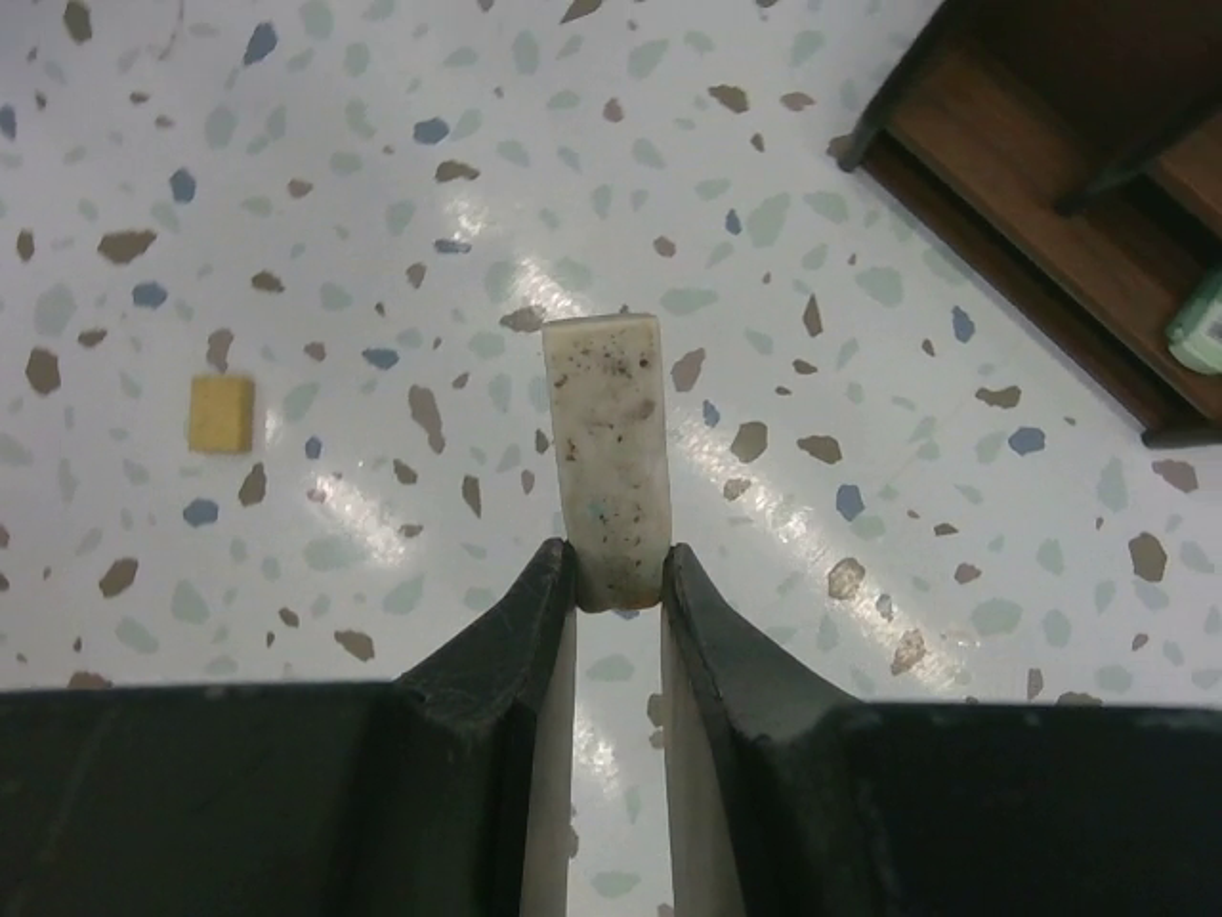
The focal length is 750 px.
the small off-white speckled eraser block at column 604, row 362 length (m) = 0.050
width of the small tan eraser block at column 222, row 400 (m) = 0.026
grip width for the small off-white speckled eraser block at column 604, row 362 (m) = 0.018
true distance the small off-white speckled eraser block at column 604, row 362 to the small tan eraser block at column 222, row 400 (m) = 0.257
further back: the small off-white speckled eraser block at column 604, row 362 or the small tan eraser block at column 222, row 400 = small tan eraser block
